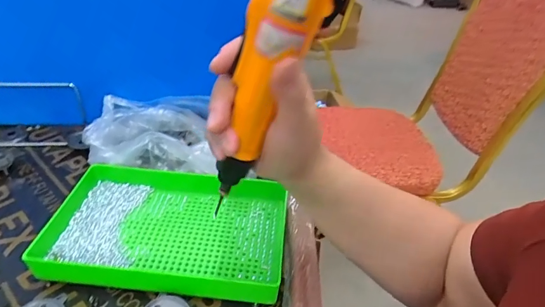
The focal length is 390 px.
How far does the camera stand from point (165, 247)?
41.1 cm

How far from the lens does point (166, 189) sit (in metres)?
0.489

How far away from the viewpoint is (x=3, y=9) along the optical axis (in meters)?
0.510

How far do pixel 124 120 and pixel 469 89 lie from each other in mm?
941

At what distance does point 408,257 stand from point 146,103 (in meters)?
0.423

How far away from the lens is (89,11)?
0.494 m

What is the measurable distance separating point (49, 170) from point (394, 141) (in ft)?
2.985

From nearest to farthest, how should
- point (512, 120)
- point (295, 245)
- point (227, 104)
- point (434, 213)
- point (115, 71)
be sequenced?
point (227, 104)
point (434, 213)
point (295, 245)
point (115, 71)
point (512, 120)

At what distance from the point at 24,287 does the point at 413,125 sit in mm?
1147

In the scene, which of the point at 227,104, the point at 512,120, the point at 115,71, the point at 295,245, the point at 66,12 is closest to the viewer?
the point at 227,104

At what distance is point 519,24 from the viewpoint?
0.939 metres

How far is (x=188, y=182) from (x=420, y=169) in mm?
743

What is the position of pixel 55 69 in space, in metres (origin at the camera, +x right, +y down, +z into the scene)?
(-0.317, -0.122, 0.560)

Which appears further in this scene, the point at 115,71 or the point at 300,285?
the point at 115,71

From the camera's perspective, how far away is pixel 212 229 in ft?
1.419

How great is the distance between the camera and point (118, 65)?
545mm

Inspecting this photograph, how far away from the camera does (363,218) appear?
0.354 metres

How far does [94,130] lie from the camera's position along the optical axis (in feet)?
1.620

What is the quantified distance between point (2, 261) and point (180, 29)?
1.059 ft

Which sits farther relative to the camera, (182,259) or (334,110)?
(334,110)

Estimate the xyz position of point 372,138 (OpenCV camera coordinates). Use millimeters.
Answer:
(290, -43, 1126)

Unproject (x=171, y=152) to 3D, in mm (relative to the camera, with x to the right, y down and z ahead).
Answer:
(-127, -1, 483)

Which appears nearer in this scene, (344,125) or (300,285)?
(300,285)
